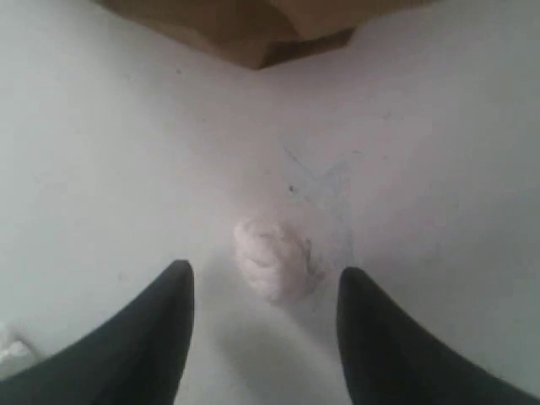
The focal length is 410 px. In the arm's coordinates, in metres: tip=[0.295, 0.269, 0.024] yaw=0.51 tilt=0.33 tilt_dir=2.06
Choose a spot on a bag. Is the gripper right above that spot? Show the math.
Bag: at (256, 34)
Spot straight below the gripper: (266, 282)
Offset right in the image ≈ -0.004 m
Offset up in the image ≈ 0.066 m
Image right, in the arm's axes = (cos(yaw), sin(yaw)) = (cos(0.51), sin(0.51)) = (0.873, 0.488)
Image up, in the arm's axes = (-sin(yaw), cos(yaw)) = (-0.488, 0.873)
Move = offset right · image right + offset up · image up = -0.004 · (0.873, 0.488) + 0.066 · (-0.488, 0.873) = (-0.036, 0.056) m
New position = tip + move = (0.295, 0.269) + (-0.036, 0.056) = (0.259, 0.325) m
Length of the move = √((-0.036)² + 0.056²) = 0.067 m
Lined up (within 0.02 m)? 0.067 ≥ 0.02, so no
